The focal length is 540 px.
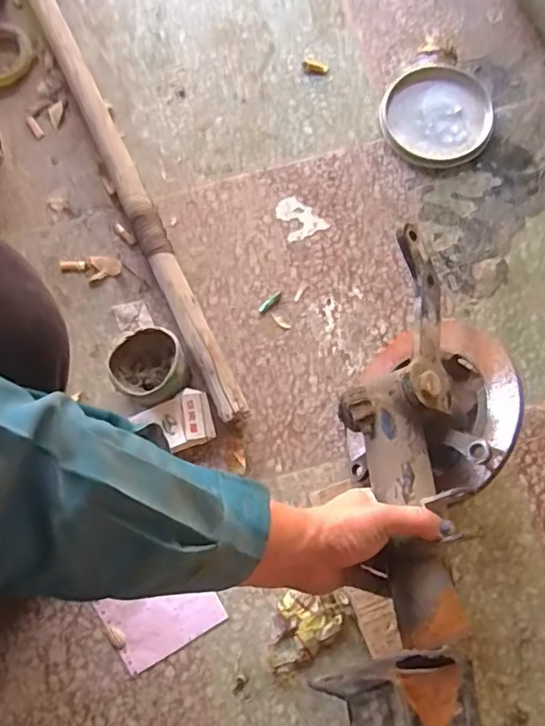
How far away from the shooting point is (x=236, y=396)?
62.8 cm

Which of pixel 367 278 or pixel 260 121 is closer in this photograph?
pixel 367 278

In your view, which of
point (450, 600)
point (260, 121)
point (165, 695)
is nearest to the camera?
point (450, 600)

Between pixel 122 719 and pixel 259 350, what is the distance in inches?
17.91

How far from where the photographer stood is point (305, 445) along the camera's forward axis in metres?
0.650

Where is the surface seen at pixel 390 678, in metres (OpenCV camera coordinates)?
(0.103, 0.277, 0.442)

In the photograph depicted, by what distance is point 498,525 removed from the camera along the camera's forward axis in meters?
0.610

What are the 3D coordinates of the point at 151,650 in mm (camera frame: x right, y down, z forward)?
(-137, 328, 582)

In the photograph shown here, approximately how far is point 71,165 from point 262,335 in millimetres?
354

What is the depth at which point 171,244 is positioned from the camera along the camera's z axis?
708 millimetres

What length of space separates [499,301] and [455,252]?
0.279ft

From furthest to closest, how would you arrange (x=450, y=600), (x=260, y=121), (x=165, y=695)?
(x=260, y=121) → (x=165, y=695) → (x=450, y=600)

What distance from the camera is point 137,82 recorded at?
80.1 centimetres

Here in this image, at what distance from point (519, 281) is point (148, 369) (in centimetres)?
48.6

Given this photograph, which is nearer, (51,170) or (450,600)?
(450,600)

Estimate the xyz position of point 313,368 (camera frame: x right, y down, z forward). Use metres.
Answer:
(0.051, 0.010, 0.678)

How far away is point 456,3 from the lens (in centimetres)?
83.6

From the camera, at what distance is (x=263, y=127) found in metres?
0.785

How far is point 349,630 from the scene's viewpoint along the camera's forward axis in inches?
23.50

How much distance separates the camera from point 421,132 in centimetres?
76.6

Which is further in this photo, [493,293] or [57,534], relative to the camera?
[493,293]

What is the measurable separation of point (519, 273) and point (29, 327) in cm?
62.4

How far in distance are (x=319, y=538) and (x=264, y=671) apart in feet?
0.869
